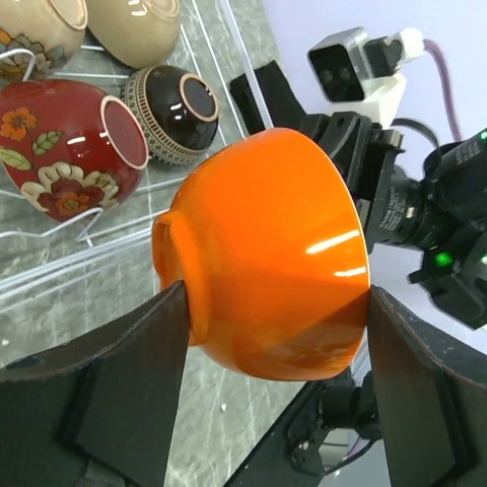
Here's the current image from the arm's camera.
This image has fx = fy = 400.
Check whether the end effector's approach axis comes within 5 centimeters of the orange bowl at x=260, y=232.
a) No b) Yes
b
